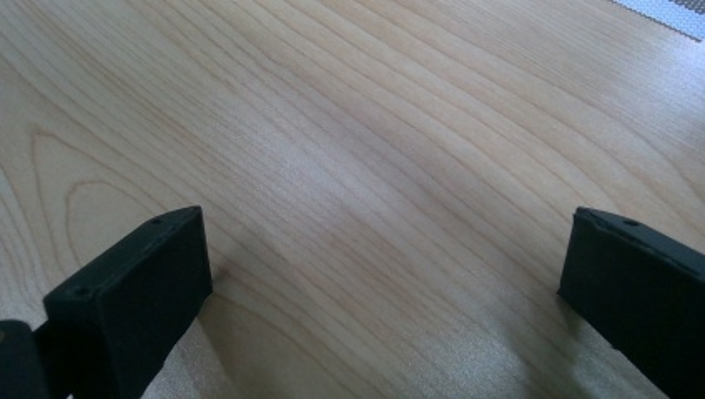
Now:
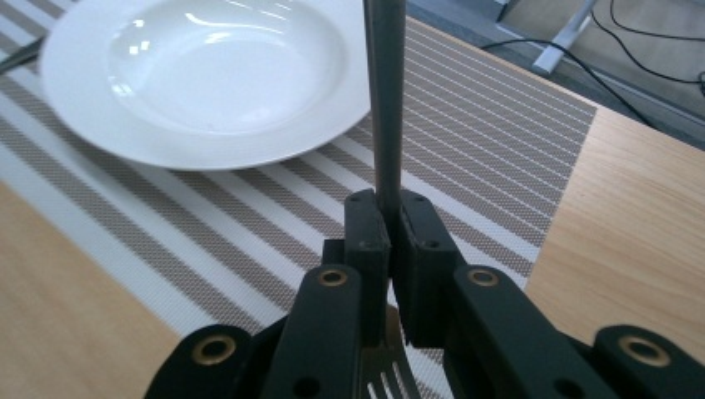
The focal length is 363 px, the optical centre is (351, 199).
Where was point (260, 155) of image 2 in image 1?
out of view
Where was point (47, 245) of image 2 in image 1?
out of view
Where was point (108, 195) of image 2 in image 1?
out of view
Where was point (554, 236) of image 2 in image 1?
out of view
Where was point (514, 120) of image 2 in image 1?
out of view
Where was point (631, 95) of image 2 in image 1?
out of view
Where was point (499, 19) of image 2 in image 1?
out of view
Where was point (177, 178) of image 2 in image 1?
out of view
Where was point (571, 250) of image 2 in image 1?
out of view
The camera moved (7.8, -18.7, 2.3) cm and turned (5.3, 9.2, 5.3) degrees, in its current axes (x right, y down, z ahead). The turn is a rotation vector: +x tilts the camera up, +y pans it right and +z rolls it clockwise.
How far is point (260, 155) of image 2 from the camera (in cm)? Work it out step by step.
In image 1: out of view, so can't triangulate
Depth ≈ 18.5 cm
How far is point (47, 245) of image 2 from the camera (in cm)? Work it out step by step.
In image 1: out of view, so can't triangulate
Depth ≈ 18.5 cm
